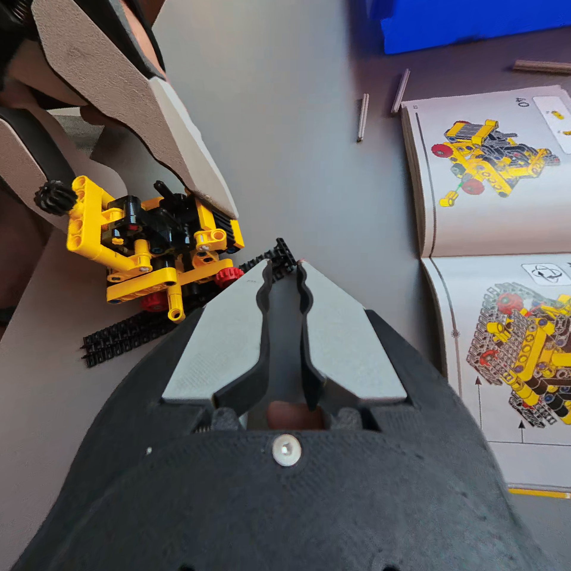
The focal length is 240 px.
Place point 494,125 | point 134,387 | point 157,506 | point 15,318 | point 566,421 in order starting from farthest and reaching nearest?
point 15,318 → point 494,125 → point 566,421 → point 134,387 → point 157,506

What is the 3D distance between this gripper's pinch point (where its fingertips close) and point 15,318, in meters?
0.204

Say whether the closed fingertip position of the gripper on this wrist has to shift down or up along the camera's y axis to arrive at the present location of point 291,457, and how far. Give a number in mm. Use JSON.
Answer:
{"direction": "down", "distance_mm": 52}

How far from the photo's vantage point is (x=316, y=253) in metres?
0.158

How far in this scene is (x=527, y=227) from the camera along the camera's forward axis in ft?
0.434

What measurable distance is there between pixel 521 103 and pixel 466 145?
2.08 inches

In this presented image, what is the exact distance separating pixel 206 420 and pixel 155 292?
10.4 cm

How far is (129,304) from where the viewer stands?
167 mm

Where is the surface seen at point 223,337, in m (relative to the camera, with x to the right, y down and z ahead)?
(-0.021, 0.018, 0.082)

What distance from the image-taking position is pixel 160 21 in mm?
241

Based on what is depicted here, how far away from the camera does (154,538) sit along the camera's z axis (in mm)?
39

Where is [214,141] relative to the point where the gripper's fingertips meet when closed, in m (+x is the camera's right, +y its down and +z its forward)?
(-0.057, -0.102, 0.040)

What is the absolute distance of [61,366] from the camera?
0.162 m

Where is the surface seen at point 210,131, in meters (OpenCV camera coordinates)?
(-0.061, -0.127, 0.196)

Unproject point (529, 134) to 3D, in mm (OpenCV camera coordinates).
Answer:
(149, -92, 146)

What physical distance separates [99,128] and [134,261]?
0.200m

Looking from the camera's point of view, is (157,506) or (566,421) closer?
(157,506)

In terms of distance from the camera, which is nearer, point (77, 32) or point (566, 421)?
point (77, 32)

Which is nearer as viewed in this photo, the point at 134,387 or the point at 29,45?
the point at 134,387

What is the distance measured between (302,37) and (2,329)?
1.269ft

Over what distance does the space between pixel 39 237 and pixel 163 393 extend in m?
0.316

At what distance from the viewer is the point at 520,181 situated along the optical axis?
135 millimetres

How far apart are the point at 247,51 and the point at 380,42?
113mm

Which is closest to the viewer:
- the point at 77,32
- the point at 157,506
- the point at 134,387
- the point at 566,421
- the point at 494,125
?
the point at 157,506

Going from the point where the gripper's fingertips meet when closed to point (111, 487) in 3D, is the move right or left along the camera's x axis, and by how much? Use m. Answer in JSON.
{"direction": "left", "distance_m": 0.032}

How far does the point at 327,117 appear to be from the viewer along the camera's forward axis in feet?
0.603

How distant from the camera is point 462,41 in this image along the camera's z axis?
180mm
